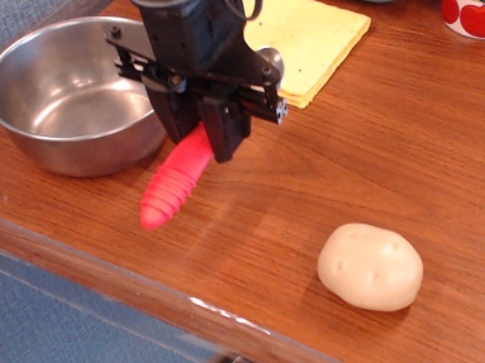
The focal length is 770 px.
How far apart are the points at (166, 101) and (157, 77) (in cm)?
1.4
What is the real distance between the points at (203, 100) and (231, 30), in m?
0.038
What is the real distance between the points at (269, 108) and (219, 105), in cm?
2.5
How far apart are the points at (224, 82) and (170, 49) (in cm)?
3.1
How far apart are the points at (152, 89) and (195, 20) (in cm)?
5.7
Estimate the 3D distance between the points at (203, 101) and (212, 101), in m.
0.006
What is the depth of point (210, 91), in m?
0.384
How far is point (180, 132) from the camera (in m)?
0.421
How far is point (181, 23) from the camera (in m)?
0.353
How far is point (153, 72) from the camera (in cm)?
39.8
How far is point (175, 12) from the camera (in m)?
0.350
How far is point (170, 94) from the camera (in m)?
0.399
